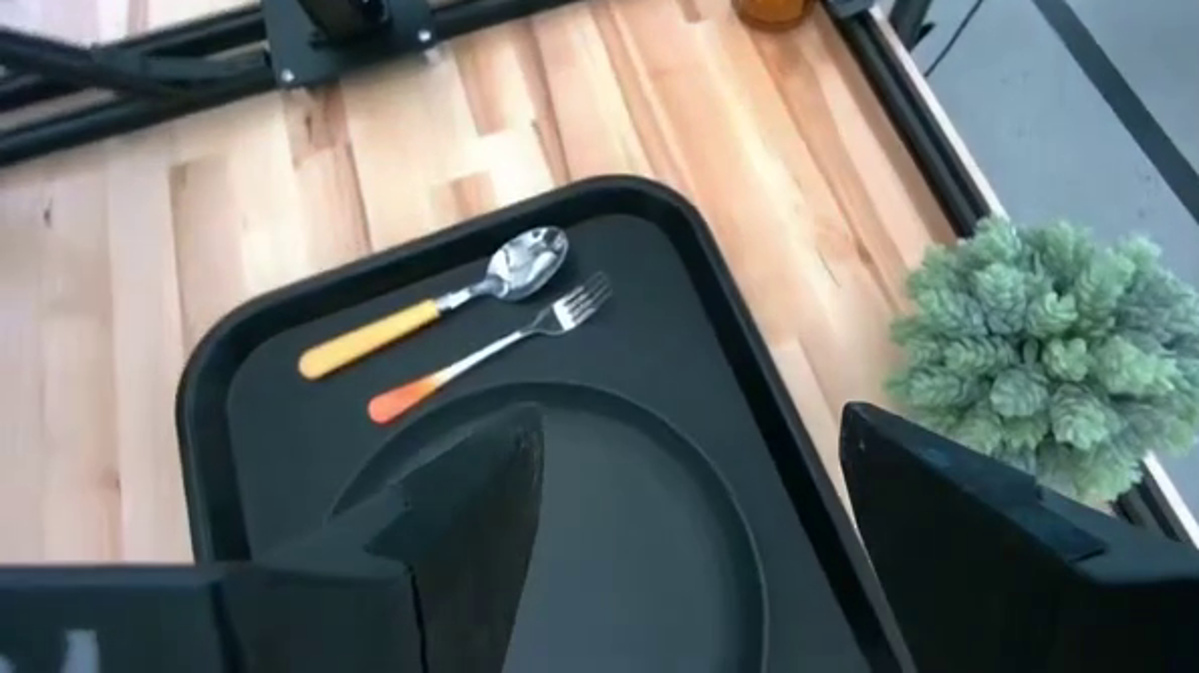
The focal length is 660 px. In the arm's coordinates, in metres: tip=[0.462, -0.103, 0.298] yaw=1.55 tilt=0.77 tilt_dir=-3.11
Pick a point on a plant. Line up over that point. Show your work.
Plant: pixel (1069, 371)
Where the gripper would land: (680, 551)
Error right in the image ≈ 0.172 m
Error up in the image ≈ 0.067 m
Image right, in the arm's axes = (cos(yaw), sin(yaw)) = (cos(1.55), sin(1.55)) = (0.021, 1.000)
Image up, in the arm's axes = (-sin(yaw), cos(yaw)) = (-1.000, 0.021)
Move = error right × image right + error up × image up = 0.172 × (0.021, 1.000) + 0.067 × (-1.000, 0.021) = (-0.063, 0.173) m
Target = tip + move = (0.462, -0.103) + (-0.063, 0.173) = (0.399, 0.070) m
Length of the move = √((-0.063)² + 0.173²) = 0.184 m
Lined up already (within 0.02 m)? 0.184 ≥ 0.02, so no
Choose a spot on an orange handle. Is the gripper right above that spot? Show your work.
Orange handle: pixel (391, 404)
Where the gripper would land: (680, 551)
Error right in the image ≈ -0.183 m
Error up in the image ≈ 0.089 m
Image right, in the arm's axes = (cos(yaw), sin(yaw)) = (cos(1.55), sin(1.55)) = (0.021, 1.000)
Image up, in the arm's axes = (-sin(yaw), cos(yaw)) = (-1.000, 0.021)
Move = error right × image right + error up × image up = -0.183 × (0.021, 1.000) + 0.089 × (-1.000, 0.021) = (-0.093, -0.181) m
Target = tip + move = (0.462, -0.103) + (-0.093, -0.181) = (0.369, -0.284) m
Length of the move = √((-0.093)² + (-0.181)²) = 0.203 m
Lined up (within 0.02 m)? 0.203 ≥ 0.02, so no
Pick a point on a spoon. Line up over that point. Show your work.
Spoon: pixel (526, 260)
Where the gripper would land: (680, 551)
Error right in the image ≈ -0.100 m
Error up in the image ≈ 0.184 m
Image right, in the arm's axes = (cos(yaw), sin(yaw)) = (cos(1.55), sin(1.55)) = (0.021, 1.000)
Image up, in the arm's axes = (-sin(yaw), cos(yaw)) = (-1.000, 0.021)
Move = error right × image right + error up × image up = -0.100 × (0.021, 1.000) + 0.184 × (-1.000, 0.021) = (-0.186, -0.096) m
Target = tip + move = (0.462, -0.103) + (-0.186, -0.096) = (0.276, -0.199) m
Length of the move = √((-0.186)² + (-0.096)²) = 0.209 m
Lined up already (within 0.02 m)? 0.209 ≥ 0.02, so no
